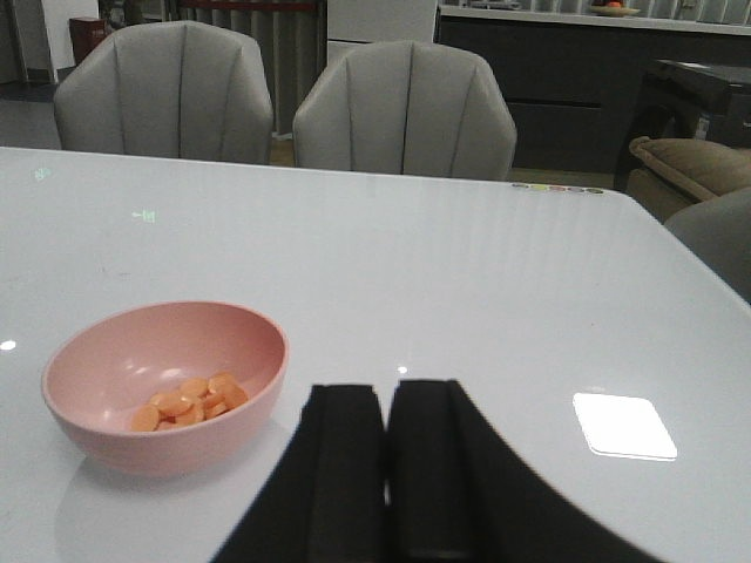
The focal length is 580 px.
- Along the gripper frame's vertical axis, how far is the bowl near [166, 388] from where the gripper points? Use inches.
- Down by 5.4 in.
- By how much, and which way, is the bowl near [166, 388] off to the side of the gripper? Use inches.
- Left by 5.5 in.
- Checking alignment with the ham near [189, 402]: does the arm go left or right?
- Left.
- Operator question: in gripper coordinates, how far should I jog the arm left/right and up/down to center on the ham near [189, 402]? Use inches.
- Left by 4.7 in / down by 5.3 in.
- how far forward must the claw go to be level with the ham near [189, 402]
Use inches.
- ~8.3 in.
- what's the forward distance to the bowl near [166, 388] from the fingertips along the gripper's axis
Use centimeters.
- ~23.0 cm.
